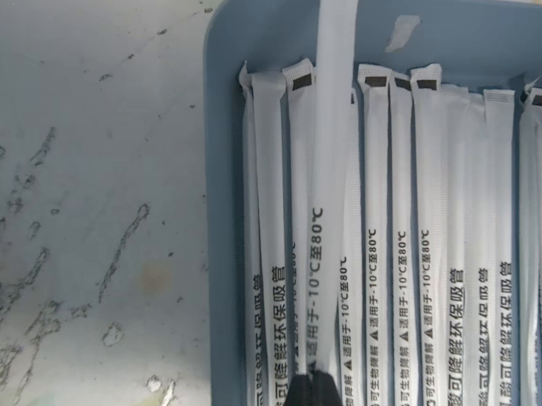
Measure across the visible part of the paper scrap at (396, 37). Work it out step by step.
Real span ≈ 1.7 cm
Opposite edges: (387, 52), (412, 15)
Span in pixels = √((412 - 387)² + (52 - 15)²) = 45 px
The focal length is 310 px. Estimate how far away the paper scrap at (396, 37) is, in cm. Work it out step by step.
Depth = focal length · real span / span in pixels = 310 · 1.7 / 45 = 11.7 cm
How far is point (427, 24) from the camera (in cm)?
11.9
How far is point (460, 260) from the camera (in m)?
0.143
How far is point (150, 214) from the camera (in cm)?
13.2
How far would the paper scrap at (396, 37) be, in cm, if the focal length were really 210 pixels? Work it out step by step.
Depth = focal length · real span / span in pixels = 210 · 1.7 / 45 = 7.9 cm
